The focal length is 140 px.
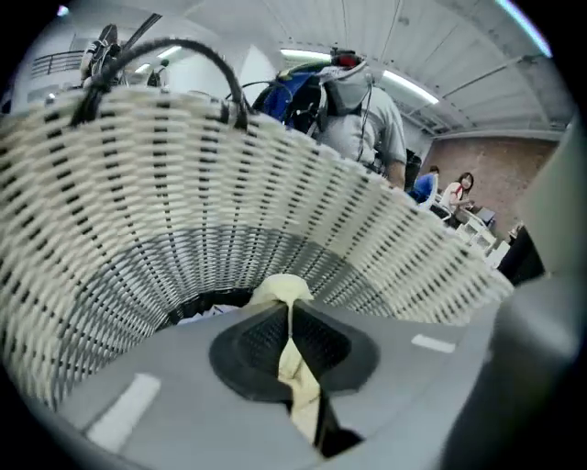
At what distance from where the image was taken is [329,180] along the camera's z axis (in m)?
0.176

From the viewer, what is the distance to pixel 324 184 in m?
0.179

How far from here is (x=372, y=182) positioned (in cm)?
15.7

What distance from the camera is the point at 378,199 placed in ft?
0.530

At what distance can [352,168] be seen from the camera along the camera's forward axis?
0.159 metres
